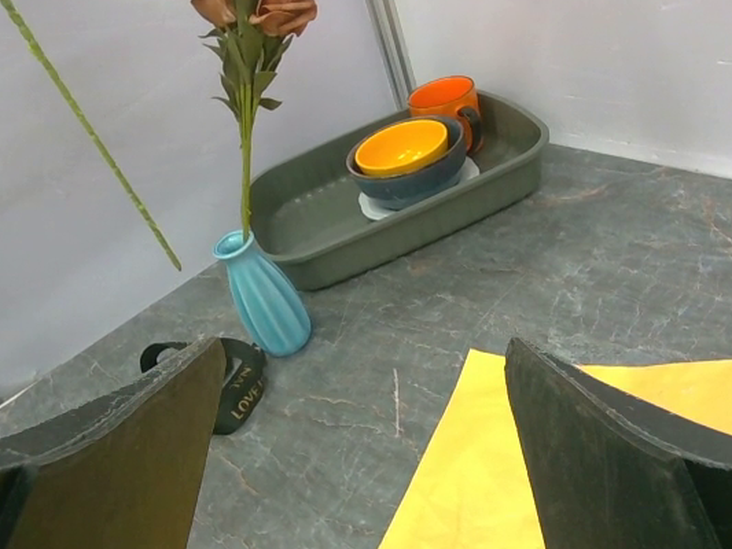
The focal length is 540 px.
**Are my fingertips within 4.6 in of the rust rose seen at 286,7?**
Nope.

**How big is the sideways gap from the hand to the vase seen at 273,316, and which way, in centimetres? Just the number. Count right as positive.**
-8.5

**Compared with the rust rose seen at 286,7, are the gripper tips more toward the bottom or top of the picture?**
Bottom.

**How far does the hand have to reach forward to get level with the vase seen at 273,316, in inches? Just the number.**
8.2

